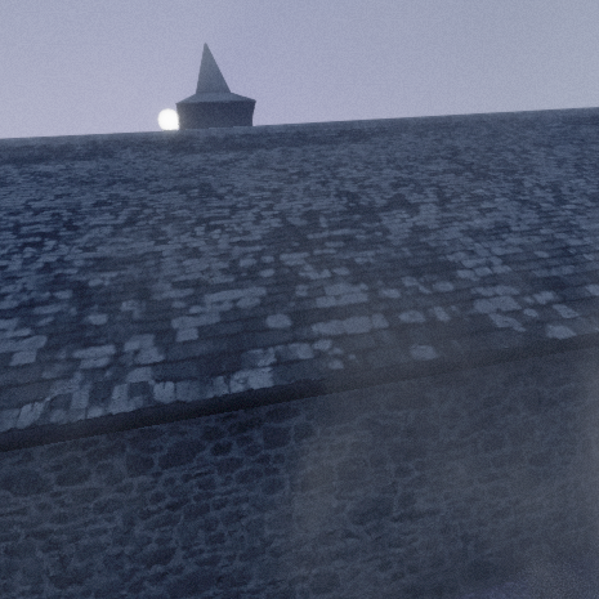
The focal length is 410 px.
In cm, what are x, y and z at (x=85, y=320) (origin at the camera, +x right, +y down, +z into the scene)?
(-297, 27, 564)

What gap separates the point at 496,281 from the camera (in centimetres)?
665

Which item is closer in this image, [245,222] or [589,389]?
[589,389]

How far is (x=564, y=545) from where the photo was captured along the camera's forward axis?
19.2 feet

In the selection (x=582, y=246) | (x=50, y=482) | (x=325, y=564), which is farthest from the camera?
(x=582, y=246)

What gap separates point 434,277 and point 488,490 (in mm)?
2995

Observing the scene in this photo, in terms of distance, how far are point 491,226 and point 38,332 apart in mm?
7772

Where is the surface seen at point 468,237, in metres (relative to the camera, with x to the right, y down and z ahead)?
(3.06, -1.16, 7.56)

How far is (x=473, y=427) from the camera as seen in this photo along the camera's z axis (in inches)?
222

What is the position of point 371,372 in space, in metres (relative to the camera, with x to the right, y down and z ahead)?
(0.87, 0.87, 5.15)

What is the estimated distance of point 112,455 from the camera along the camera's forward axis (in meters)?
4.70

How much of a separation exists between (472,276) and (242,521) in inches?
191

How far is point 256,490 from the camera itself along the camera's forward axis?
5.03 m

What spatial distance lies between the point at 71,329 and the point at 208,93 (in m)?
21.7

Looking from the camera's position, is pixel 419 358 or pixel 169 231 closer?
pixel 419 358

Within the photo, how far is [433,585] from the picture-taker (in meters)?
5.45

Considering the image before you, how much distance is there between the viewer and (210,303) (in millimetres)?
5994

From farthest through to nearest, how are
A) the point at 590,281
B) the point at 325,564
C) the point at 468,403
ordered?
the point at 590,281 > the point at 468,403 > the point at 325,564

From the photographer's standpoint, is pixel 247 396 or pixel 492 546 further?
pixel 492 546

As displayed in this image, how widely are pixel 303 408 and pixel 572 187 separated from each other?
829cm

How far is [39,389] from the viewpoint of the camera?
187 inches

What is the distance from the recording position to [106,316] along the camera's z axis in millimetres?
5728

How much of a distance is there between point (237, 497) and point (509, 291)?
4.87m
